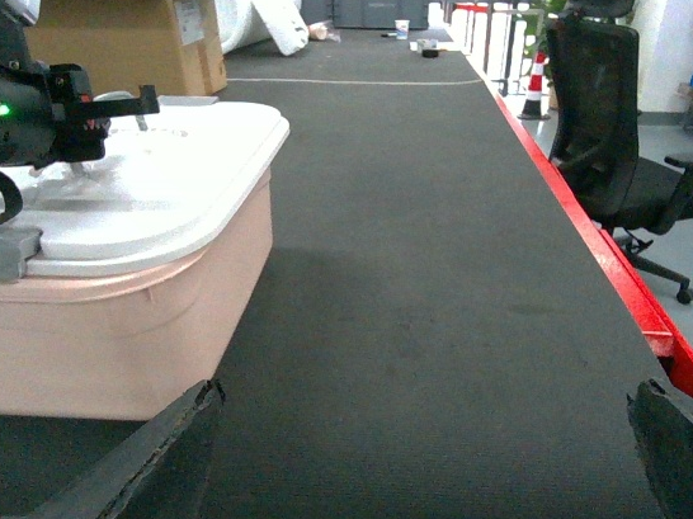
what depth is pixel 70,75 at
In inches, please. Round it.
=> 13 in
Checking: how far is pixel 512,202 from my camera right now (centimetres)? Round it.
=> 74 cm
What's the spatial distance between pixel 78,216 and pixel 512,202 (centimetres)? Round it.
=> 59 cm
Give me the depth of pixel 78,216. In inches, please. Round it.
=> 12 in
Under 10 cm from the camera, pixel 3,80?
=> nope
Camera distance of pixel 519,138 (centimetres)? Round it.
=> 101 cm
